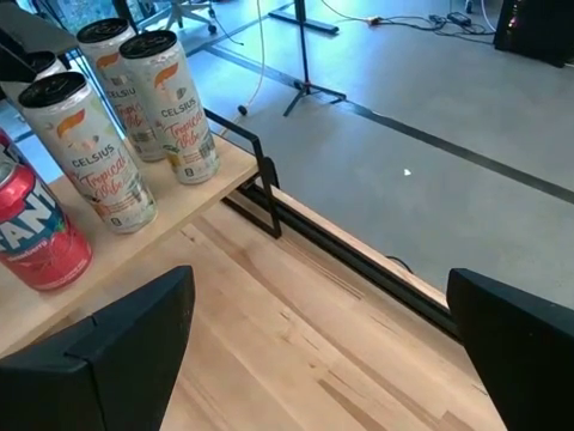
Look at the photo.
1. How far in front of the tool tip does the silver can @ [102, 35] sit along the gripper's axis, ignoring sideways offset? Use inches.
12.9 in
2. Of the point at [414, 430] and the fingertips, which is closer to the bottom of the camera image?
the point at [414, 430]
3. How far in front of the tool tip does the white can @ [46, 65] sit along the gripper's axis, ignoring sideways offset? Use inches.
11.0 in
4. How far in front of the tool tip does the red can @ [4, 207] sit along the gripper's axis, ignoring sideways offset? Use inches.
7.0 in
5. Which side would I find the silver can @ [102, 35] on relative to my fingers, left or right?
left
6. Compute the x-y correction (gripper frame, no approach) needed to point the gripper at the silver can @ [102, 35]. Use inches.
8.1 in to the left / 3.5 in up
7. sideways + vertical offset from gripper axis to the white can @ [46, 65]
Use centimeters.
23.8 cm to the left / 6.1 cm up
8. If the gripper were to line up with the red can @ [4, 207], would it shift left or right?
left
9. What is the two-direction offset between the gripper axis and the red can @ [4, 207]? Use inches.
9.1 in to the left / 1.6 in down
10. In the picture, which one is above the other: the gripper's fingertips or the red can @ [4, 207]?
the red can @ [4, 207]
